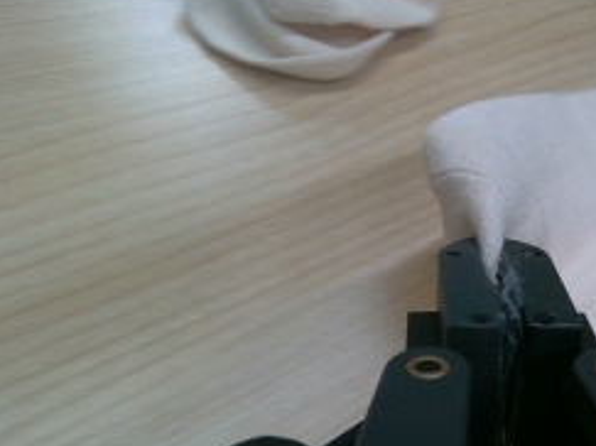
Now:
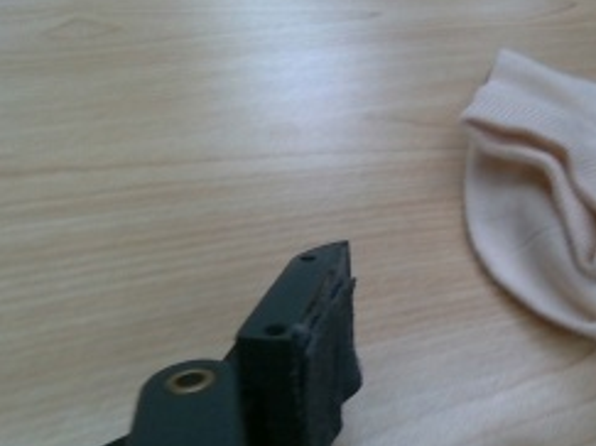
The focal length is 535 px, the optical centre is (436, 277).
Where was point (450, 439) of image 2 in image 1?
[151, 133]
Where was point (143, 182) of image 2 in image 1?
out of view
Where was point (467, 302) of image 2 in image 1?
[177, 54]
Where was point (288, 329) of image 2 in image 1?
on the gripper
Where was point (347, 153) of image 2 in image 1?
out of view
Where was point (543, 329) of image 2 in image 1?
[243, 68]
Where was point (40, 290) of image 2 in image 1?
out of view
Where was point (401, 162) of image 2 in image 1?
out of view
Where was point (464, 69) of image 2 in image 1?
out of view
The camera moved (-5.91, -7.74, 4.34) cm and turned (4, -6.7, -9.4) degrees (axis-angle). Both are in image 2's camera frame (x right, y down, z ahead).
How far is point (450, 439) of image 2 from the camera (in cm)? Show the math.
In image 1: (151, 133)
Lens distortion: small
With the camera's turn undone = (151, 133) rotated by (-4, 6.7, 9.4) degrees = (253, 142)
Disparity in y = 142 - 439 = -297 px
Pixels from centre = 142 - 277 = -135 px
Depth = (focal length × move down - pixels from centre × move ahead) / disparity = (535 × (-7.74) - (-135) × 4.34) / (-297) = (-4140.9 - (-585.9)) / (-297) = -3555 / (-297) = 12.0 cm
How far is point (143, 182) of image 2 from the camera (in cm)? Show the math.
In image 1: out of view, so can't triangulate
Depth by eye ≈ 14.0 cm
